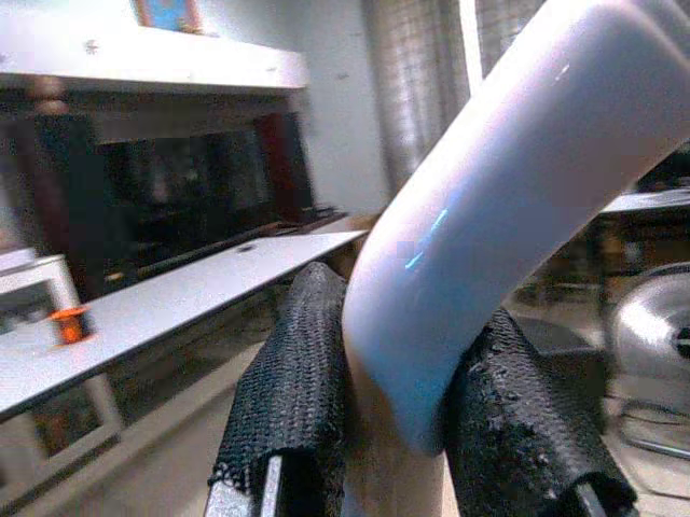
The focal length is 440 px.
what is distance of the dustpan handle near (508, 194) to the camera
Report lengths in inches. 2.4 in
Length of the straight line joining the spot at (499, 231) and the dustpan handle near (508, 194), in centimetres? 0.5 cm
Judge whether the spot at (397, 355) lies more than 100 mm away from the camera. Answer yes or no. No
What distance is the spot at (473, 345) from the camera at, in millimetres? 66 mm
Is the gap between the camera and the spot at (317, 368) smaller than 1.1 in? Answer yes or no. No
